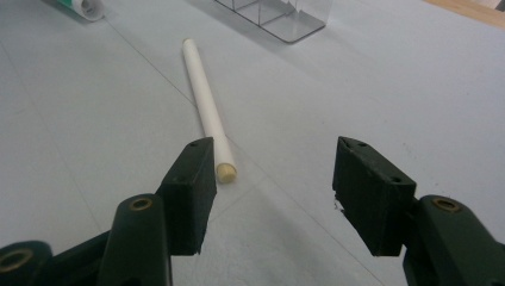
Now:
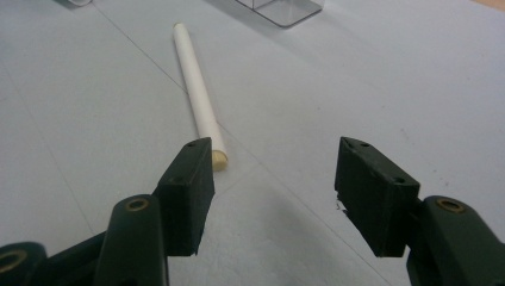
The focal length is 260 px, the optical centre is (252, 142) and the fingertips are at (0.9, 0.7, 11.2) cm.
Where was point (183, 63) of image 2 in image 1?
[193, 77]
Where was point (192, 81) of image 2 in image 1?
[201, 95]
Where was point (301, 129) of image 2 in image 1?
[307, 142]
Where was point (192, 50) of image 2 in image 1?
[201, 65]
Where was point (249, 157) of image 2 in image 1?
[257, 170]
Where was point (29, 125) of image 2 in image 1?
[44, 137]
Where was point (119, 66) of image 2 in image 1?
[130, 80]
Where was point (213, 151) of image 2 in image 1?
[223, 164]
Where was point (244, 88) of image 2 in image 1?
[251, 102]
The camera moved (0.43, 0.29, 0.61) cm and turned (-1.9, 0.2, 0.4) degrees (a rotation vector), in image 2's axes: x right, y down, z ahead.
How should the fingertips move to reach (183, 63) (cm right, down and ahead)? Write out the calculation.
In image 1: (193, 77)
Lens distortion: small
With the camera's turn undone = (193, 77) rotated by (1.9, -0.2, -0.4) degrees = (191, 68)
Disparity in x = 191 - 183 = 8 px, too small to triangulate
Estimated depth: about 19.7 cm
Right of the camera = (x - centre x) * depth / focal length = (183 - 252) * 19.7 / 260 = -5.2 cm
Down from the camera = (y - centre y) * depth / focal length = (63 - 142) * 19.7 / 260 = -6.0 cm
From the fingertips = (right, down, depth) - fingertips = (-5.2, -6.0, 19.7) - (0.9, 0.7, 11.2) = (-6.1, -6.7, 8.5) cm
Would closing now pinch that exact spot? no
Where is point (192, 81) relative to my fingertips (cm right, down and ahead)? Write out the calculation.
In image 1: (201, 95)
Lens distortion: small
With the camera's turn undone = (201, 95) rotated by (1.9, -0.2, -0.4) degrees = (199, 86)
Disparity in x = 199 - 192 = 7 px, too small to triangulate
Estimated depth: about 18.4 cm
Right of the camera = (x - centre x) * depth / focal length = (192 - 252) * 18.4 / 260 = -4.2 cm
Down from the camera = (y - centre y) * depth / focal length = (81 - 142) * 18.4 / 260 = -4.3 cm
From the fingertips = (right, down, depth) - fingertips = (-4.2, -4.3, 18.4) - (0.9, 0.7, 11.2) = (-5.1, -5.0, 7.2) cm
Would closing now pinch that exact spot? no
